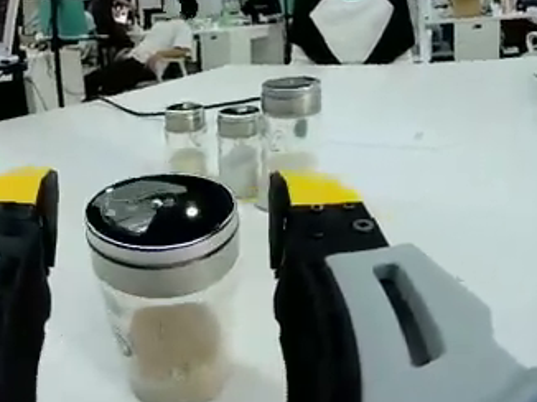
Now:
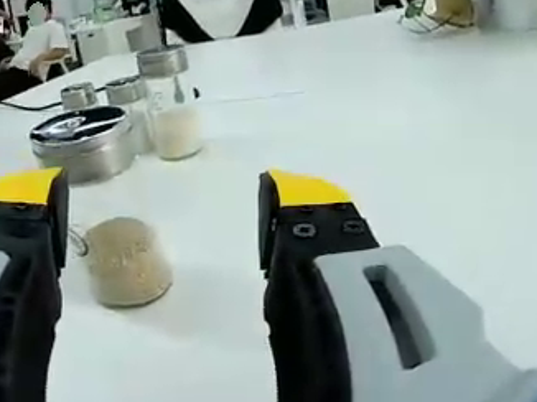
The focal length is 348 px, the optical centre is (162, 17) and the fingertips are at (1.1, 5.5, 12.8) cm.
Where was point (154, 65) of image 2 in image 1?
[281, 101]
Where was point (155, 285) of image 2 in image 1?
[205, 394]
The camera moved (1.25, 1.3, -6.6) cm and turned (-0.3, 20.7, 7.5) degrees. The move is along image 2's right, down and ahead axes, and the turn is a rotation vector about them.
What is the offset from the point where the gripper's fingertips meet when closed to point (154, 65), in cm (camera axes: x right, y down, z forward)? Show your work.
Same point in image 1: (281, 101)
Lens distortion: too large to triangulate
Depth ~ 35.6 cm
Right of the camera = (x - centre x) * depth / focal length = (154 - 162) * 35.6 / 348 = -0.8 cm
Down from the camera = (y - centre y) * depth / focal length = (65 - 17) * 35.6 / 348 = 4.9 cm
From the fingertips = (right, down, depth) - fingertips = (-0.8, 4.9, 35.6) - (1.1, 5.5, 12.8) = (-1.9, -0.6, 22.8) cm
Between the fingers? no
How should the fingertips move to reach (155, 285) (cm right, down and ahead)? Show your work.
Same point in image 1: (205, 394)
Lens distortion: too large to triangulate
Depth ~ 16.0 cm
Right of the camera ~ -0.4 cm
Down from the camera ~ 15.8 cm
From the fingertips = (right, down, depth) - fingertips = (-0.4, 15.8, 16.0) - (1.1, 5.5, 12.8) = (-1.5, 10.3, 3.2) cm
Between the fingers? no
